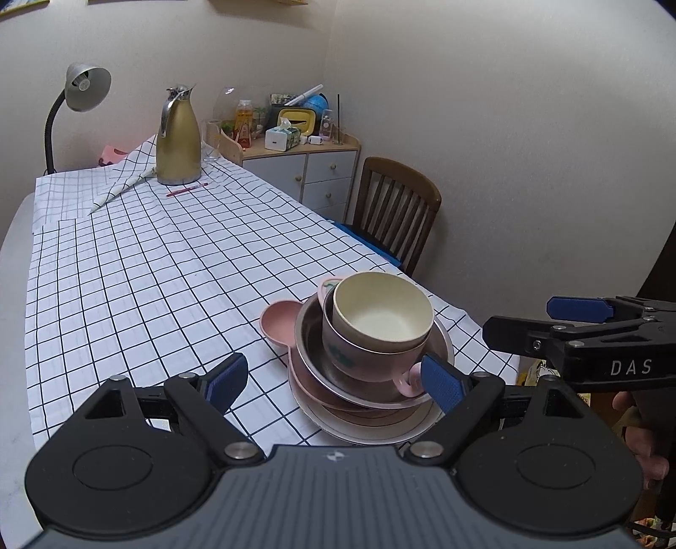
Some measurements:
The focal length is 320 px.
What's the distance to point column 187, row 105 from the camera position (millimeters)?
693 mm
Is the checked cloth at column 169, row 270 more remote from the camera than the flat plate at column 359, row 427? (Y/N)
Y
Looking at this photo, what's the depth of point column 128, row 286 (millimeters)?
442 mm
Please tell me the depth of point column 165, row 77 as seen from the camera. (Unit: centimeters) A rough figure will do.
86 cm
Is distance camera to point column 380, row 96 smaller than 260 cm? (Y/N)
Y
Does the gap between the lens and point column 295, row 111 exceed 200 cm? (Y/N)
N
